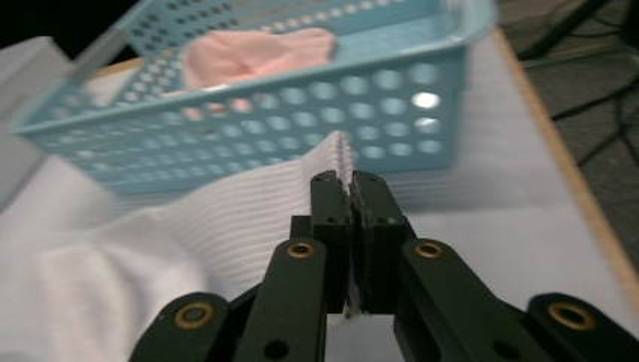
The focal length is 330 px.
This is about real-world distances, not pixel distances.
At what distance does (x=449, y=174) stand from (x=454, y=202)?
2.0 centimetres

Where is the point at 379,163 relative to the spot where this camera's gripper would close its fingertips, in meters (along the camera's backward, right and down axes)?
(-0.078, 0.026, -0.017)

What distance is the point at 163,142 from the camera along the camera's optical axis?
201 millimetres

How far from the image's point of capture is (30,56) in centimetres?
35.9

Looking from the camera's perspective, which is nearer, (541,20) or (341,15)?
(341,15)

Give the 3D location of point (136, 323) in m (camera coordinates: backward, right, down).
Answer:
(-0.172, -0.096, 0.075)

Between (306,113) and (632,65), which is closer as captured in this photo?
(306,113)

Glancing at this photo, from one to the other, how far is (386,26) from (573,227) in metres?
0.240

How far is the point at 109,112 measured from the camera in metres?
0.184

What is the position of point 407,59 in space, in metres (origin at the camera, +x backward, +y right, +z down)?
(-0.133, 0.036, -0.049)

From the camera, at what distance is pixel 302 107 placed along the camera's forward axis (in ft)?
0.535

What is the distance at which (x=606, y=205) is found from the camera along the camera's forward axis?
82.9 centimetres

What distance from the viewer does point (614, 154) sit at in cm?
90.9

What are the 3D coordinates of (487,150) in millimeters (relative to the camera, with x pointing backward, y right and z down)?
(-188, 98, -18)

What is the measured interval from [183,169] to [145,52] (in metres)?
0.175

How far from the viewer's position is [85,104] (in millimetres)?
261

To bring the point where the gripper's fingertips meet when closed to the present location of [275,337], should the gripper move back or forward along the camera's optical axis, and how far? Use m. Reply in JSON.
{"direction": "back", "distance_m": 0.062}

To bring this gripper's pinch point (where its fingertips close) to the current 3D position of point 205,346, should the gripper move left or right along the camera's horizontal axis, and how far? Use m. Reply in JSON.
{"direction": "left", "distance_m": 0.026}

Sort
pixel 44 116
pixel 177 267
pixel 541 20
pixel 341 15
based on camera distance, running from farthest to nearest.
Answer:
pixel 541 20, pixel 341 15, pixel 44 116, pixel 177 267

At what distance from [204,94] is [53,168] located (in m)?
0.288

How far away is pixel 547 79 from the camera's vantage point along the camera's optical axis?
1.153m

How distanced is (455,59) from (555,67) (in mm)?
1369

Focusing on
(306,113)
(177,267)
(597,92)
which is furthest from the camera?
(597,92)

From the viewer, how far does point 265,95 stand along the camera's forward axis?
0.523ft

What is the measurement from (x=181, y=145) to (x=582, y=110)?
4.107 feet

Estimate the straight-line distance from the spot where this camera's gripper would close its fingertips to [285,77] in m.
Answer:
0.069

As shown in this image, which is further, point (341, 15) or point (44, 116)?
point (341, 15)
